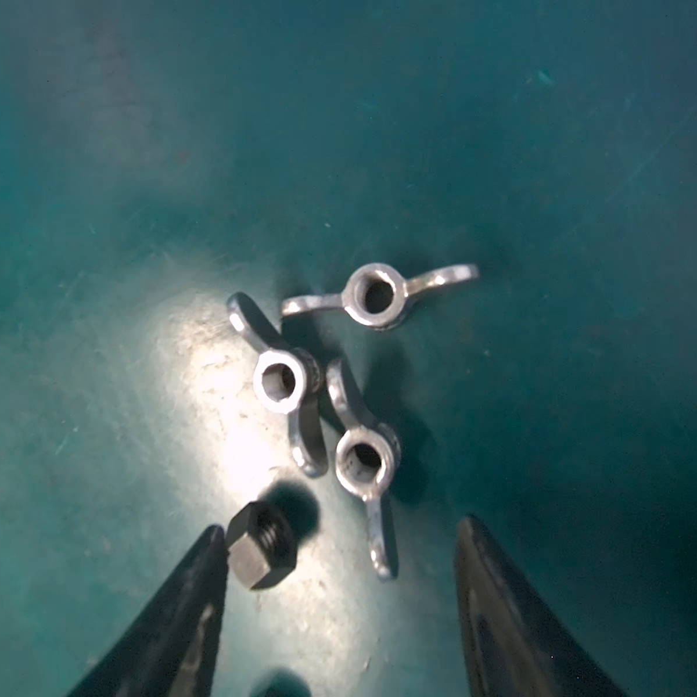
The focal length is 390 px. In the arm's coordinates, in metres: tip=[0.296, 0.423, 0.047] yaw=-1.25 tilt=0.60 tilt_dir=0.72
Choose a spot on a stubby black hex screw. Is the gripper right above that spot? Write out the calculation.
Stubby black hex screw: pixel (263, 553)
Spot straight below the gripper: (350, 512)
Error right in the picture ≈ -0.022 m
Error up in the picture ≈ -0.006 m
Picture right, in the arm's axes = (cos(yaw), sin(yaw)) = (cos(-1.25), sin(-1.25)) = (0.315, -0.949)
Picture up, in the arm's axes = (-sin(yaw), cos(yaw)) = (0.949, 0.315)
Move = error right · picture right + error up · picture up = -0.022 · (0.315, -0.949) + (-0.006) · (0.949, 0.315) = (-0.013, 0.019) m
Goal = tip + move = (0.296, 0.423) + (-0.013, 0.019) = (0.283, 0.442) m
Length of the move = √((-0.013)² + 0.019²) = 0.023 m
Lined up (within 0.02 m)? 0.023 ≥ 0.02, so no
